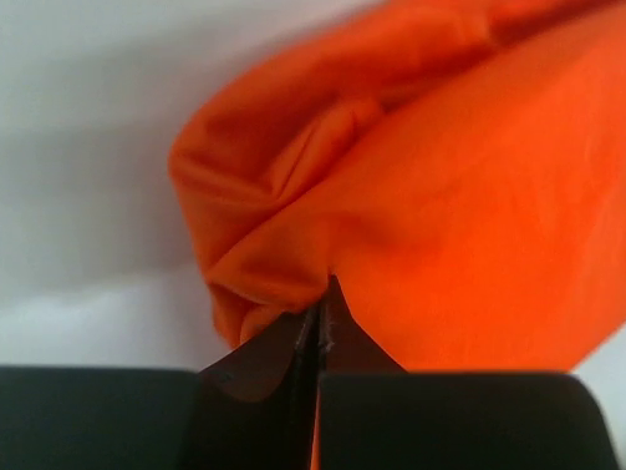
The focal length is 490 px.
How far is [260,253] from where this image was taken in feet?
0.43

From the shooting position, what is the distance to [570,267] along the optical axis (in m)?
0.20

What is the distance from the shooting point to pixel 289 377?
7.7 cm

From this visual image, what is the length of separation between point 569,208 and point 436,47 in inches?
3.24

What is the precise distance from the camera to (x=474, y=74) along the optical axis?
15.1cm

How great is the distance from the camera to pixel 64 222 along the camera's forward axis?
0.425 feet

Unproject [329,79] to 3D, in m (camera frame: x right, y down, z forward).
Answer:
(0.005, -0.045, 0.141)

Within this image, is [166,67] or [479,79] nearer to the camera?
[166,67]

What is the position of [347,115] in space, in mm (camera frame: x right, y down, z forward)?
(10, -35, 142)

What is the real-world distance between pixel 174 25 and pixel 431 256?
0.10m

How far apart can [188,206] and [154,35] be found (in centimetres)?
4.3

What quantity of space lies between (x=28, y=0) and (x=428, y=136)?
0.10m

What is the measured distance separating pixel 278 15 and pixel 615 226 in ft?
0.55

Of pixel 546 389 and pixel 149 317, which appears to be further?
pixel 149 317

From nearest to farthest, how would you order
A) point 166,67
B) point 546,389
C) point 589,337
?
1. point 546,389
2. point 166,67
3. point 589,337

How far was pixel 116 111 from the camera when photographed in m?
0.12

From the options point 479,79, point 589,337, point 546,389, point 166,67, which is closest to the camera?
point 546,389

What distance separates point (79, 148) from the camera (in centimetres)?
12.4

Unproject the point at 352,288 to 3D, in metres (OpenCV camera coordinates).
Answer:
(0.012, 0.016, 0.149)

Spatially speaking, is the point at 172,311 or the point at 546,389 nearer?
the point at 546,389

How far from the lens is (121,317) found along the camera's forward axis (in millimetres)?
148

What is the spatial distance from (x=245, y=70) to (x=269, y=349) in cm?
8.2

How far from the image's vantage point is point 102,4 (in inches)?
4.49
